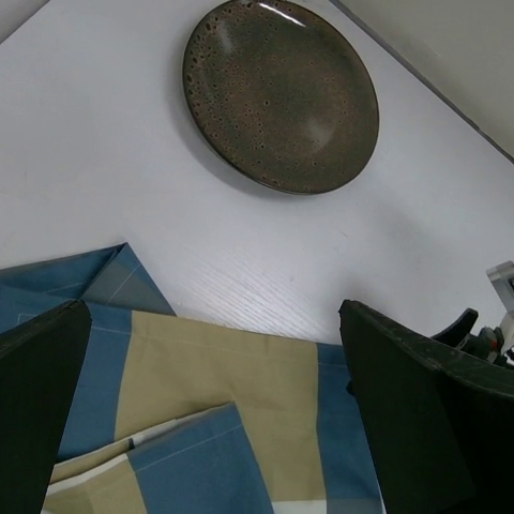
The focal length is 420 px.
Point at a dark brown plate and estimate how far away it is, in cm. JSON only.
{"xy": [281, 94], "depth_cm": 47.9}
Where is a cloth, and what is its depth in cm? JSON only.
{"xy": [227, 396], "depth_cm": 38.4}
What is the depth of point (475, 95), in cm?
57.3
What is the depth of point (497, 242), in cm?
55.4
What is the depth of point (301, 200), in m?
0.466
